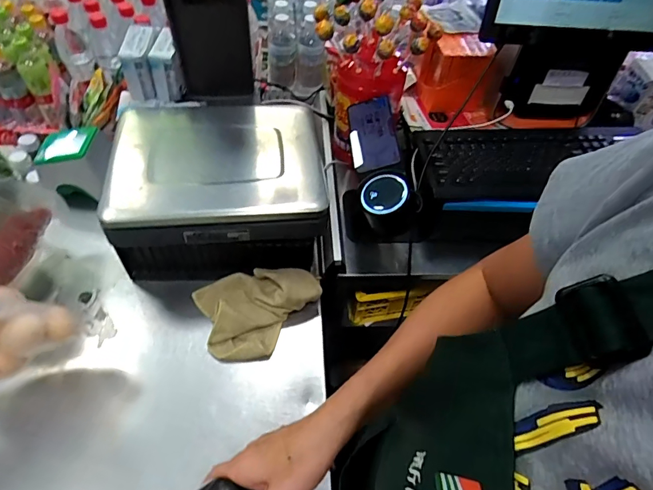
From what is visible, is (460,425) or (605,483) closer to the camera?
(605,483)

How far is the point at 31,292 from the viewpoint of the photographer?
73.6 cm

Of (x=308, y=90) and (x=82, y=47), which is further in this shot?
(x=308, y=90)

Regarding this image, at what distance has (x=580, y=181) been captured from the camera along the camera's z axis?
0.32m

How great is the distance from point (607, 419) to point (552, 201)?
18.9cm

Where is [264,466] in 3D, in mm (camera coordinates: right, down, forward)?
(-52, 185, 363)

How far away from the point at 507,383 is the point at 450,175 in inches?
21.07

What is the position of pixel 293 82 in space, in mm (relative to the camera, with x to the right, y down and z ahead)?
(-84, -418, 1115)

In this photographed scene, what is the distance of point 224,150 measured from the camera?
69.5 centimetres

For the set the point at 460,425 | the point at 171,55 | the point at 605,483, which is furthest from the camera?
the point at 171,55

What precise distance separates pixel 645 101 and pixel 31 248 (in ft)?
4.20

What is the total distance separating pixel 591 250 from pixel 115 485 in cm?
64.0

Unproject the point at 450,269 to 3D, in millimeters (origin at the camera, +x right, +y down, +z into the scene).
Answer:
(219, 43, 766)

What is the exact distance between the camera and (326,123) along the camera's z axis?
961 mm

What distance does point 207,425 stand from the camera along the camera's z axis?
64.0 centimetres

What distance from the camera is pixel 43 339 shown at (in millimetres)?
545

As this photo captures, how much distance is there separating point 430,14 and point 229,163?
54.3 centimetres

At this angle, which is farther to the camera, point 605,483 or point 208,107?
point 208,107

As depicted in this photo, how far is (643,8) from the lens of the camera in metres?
0.68

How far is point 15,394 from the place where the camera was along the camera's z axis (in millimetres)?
642

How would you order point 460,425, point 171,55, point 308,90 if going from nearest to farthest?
point 460,425 < point 171,55 < point 308,90

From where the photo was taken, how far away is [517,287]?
408mm

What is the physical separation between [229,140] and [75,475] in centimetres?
53.2
